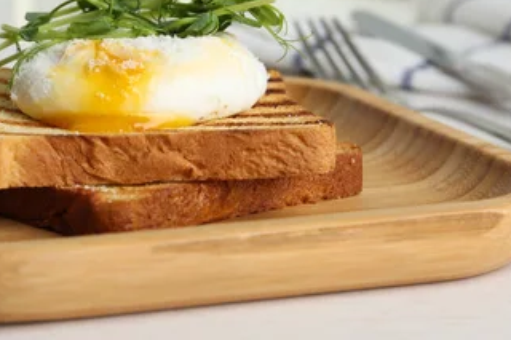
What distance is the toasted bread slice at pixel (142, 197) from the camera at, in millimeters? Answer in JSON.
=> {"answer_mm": 641}
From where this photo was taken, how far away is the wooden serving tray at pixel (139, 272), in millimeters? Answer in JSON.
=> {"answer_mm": 597}
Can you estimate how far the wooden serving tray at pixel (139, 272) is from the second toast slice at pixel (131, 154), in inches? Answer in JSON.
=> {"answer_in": 2.5}
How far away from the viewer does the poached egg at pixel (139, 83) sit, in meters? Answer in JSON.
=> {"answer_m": 0.665}
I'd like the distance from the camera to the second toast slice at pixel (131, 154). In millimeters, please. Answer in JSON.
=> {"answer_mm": 655}
